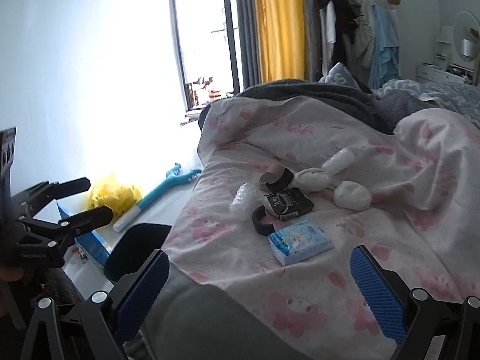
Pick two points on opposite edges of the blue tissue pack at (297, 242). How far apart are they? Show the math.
Real span ≈ 7.4 cm
Edge pixels: (272, 252), (324, 232)
Span in the image = √((324 − 272)² + (252 − 232)²) = 56 px
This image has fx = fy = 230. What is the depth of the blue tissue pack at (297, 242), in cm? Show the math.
Distance = focal length × real span / span in the image = 230 × 7.4 / 56 = 30.4 cm
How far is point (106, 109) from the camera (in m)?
1.141
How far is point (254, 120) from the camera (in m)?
0.553
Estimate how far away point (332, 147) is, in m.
0.427
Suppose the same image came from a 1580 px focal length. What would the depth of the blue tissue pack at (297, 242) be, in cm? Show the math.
Distance = focal length × real span / span in the image = 1580 × 7.4 / 56 = 208.8 cm
